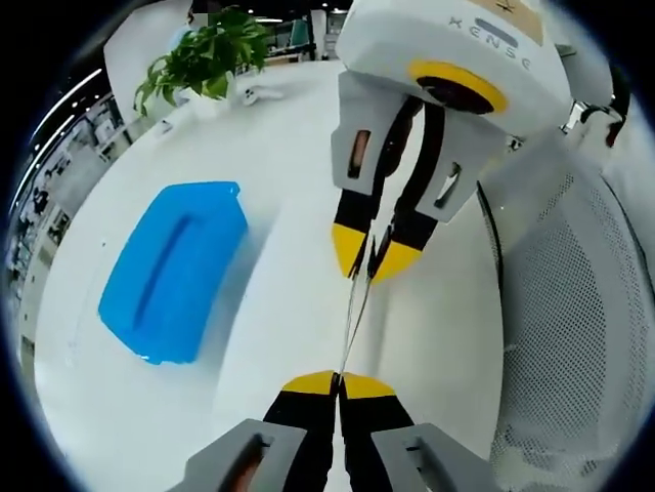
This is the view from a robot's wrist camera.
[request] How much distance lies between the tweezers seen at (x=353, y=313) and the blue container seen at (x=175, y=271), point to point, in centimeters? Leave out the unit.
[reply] 19.0
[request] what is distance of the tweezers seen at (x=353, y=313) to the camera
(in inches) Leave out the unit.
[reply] 6.7
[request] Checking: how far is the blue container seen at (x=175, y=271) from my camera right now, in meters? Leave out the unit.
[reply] 0.183
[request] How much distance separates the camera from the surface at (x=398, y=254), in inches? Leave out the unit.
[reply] 5.0
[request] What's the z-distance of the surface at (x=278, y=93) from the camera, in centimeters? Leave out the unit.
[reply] 42.5
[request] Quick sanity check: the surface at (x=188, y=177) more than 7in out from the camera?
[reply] Yes
